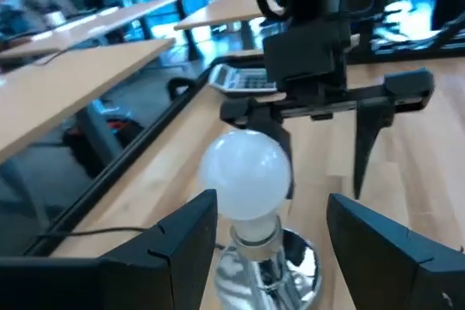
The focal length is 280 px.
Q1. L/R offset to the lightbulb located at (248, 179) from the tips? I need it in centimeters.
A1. It comes to 1.0 cm to the left.

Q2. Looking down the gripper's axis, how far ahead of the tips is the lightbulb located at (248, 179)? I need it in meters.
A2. Approximately 0.035 m.

